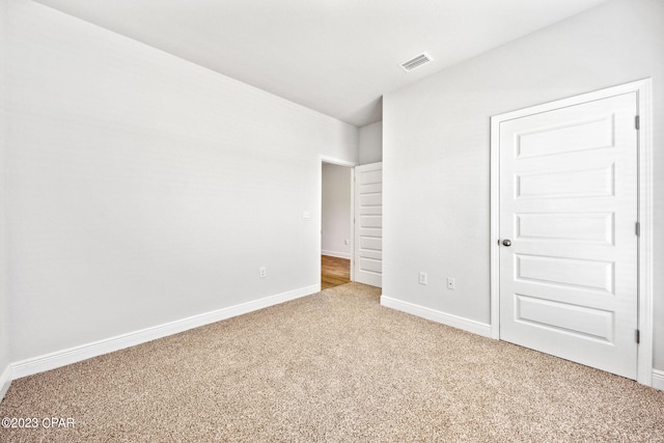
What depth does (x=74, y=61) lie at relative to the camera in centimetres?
205

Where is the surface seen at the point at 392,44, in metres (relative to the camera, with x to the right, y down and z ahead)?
(0.54, -1.59, 2.35)

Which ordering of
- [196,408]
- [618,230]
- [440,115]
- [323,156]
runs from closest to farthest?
[196,408], [618,230], [440,115], [323,156]

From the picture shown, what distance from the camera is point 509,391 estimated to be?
1704 millimetres

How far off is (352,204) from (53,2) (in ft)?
12.3

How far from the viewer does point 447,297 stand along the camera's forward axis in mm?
2770

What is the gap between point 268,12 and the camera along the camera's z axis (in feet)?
6.58

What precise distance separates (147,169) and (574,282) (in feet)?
12.1

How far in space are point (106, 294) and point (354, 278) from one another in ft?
10.7

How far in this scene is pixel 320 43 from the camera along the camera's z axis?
2348 mm

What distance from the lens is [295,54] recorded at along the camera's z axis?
252 centimetres

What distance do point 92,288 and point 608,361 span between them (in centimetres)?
398

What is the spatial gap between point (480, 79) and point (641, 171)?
1.43 metres

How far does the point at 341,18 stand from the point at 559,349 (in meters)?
3.15

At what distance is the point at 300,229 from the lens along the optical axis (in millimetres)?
3664

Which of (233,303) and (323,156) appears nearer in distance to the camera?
(233,303)

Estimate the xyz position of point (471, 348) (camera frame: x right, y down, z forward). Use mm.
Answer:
(1208, 1095, 2275)

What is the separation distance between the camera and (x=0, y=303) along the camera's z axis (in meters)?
1.71

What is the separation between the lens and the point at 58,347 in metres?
1.99

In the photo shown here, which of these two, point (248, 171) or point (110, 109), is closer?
point (110, 109)

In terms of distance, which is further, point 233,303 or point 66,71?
point 233,303

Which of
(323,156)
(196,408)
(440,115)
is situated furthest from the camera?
(323,156)

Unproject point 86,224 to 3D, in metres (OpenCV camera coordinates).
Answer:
(-1.94, 0.02, 2.08)
